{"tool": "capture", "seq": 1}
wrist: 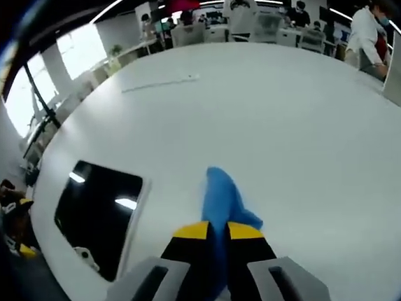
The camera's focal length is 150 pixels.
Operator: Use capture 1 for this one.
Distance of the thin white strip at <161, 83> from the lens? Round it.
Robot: about 40cm
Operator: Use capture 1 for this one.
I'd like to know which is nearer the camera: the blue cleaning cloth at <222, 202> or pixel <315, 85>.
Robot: the blue cleaning cloth at <222, 202>
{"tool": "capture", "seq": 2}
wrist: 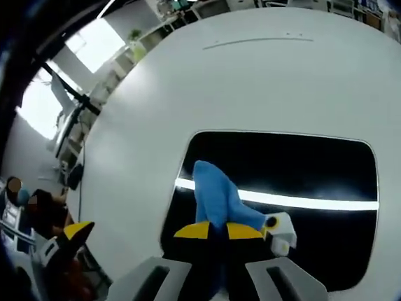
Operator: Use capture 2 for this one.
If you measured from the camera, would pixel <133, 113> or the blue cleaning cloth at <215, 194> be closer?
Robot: the blue cleaning cloth at <215, 194>
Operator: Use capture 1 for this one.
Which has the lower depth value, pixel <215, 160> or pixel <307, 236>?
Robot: pixel <307, 236>
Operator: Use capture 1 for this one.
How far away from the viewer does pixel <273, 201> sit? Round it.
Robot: about 14cm
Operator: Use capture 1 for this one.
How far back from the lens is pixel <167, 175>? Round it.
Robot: about 19cm
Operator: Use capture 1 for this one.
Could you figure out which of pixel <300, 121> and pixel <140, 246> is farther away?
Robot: pixel <300, 121>
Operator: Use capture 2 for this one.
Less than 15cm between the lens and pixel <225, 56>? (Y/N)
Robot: N
